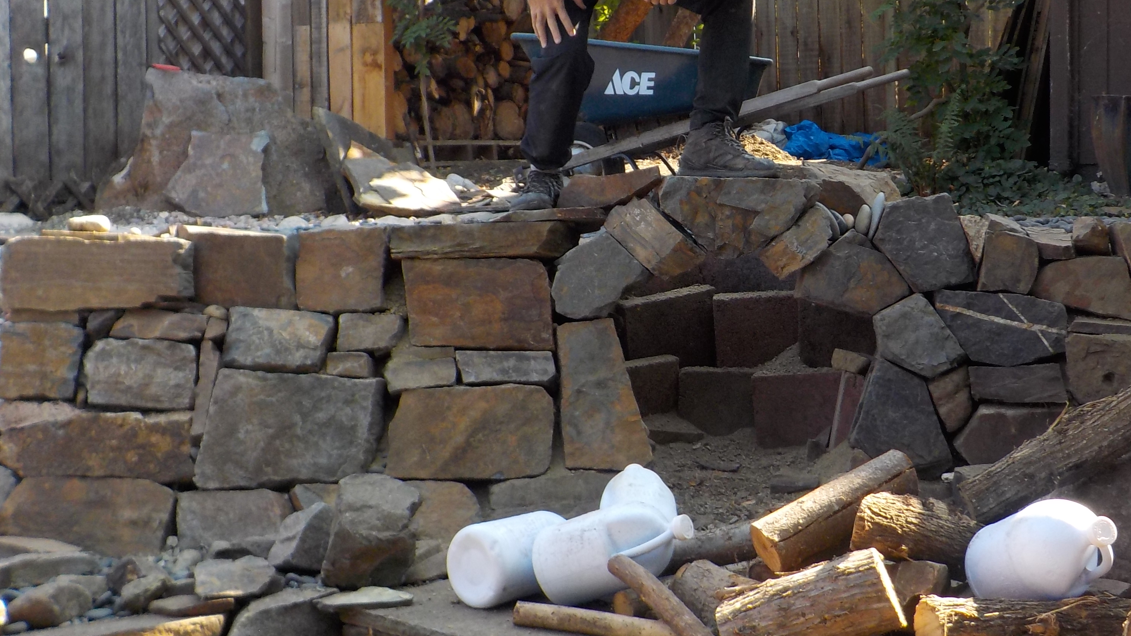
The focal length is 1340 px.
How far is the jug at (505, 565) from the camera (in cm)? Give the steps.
Edges: (458, 597), (563, 518)
Real span ≈ 25.4 cm
Span in the image = √((563 - 458)² + (597 - 518)²) = 131 px
Distance from the camera = focal length × real span / span in the image = 1340 × 25.4 / 131 = 259.8 cm
